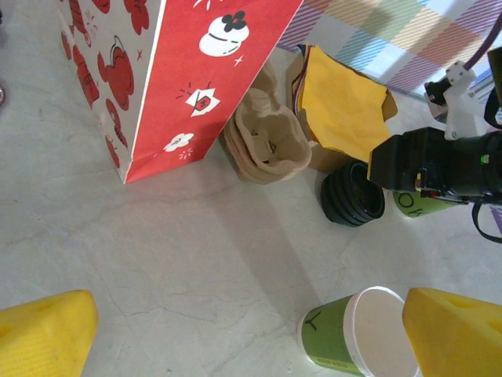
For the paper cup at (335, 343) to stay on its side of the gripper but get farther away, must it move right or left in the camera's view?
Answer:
right
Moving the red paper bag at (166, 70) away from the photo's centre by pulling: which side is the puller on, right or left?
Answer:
left
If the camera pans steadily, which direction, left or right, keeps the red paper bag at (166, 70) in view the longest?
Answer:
left
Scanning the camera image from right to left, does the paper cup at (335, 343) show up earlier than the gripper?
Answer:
yes
